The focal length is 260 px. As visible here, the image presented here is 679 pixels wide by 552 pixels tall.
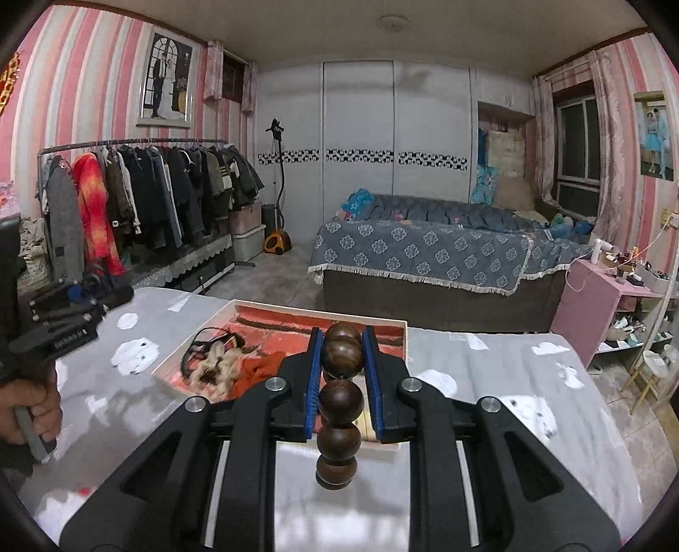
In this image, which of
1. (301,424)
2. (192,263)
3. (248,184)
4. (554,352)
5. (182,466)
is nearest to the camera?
(182,466)

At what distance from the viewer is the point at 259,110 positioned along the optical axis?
10.078 ft

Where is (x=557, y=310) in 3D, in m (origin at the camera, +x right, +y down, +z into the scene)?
(1.500, 0.274, 1.322)

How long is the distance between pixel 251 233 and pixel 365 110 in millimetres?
2103

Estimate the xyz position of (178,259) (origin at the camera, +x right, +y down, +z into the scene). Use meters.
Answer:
(-1.266, -0.084, 1.800)

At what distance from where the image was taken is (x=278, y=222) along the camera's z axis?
3.304 metres

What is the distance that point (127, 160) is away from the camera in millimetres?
1100

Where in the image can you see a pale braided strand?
(219, 365)

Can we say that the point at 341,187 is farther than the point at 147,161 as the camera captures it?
Yes

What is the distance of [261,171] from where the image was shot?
11.168 ft

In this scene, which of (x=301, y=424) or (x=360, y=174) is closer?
(x=301, y=424)

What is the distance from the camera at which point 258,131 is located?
3.199m

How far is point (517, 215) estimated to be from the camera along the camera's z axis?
2.460 m

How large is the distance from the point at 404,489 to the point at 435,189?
336.5cm

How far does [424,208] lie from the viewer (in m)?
2.920

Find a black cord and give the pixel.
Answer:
(204, 340)

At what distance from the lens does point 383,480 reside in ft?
0.645

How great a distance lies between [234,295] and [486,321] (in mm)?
1988

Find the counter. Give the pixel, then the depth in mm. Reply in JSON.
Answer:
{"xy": [488, 382], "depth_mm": 303}

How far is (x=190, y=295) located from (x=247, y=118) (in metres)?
3.474
